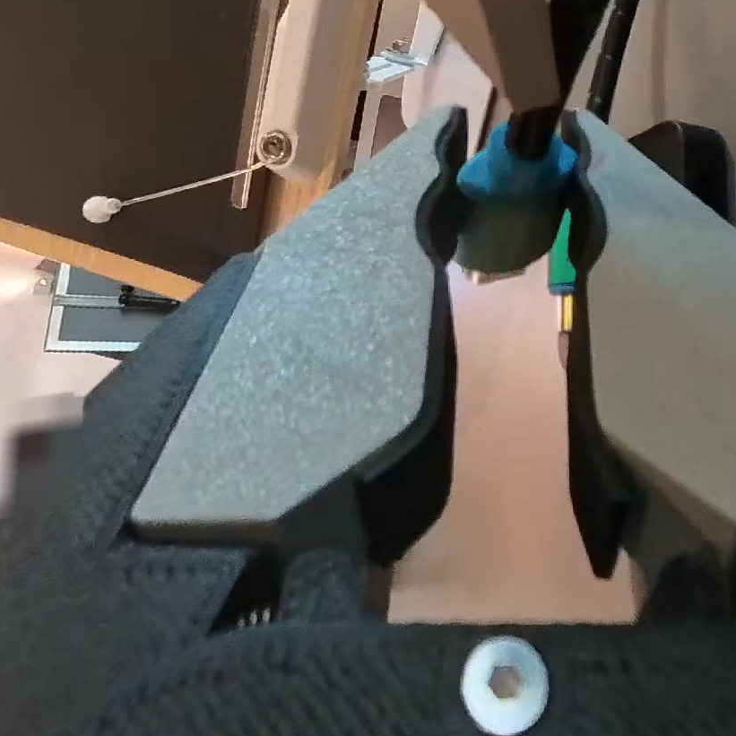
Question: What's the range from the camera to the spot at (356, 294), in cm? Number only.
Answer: 9.1

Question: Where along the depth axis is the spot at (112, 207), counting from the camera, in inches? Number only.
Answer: 11.4

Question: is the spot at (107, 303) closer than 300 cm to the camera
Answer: yes

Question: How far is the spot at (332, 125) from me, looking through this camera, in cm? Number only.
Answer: 25.1

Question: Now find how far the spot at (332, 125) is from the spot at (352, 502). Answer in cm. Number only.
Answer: 20.4

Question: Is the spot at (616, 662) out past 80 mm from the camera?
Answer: no

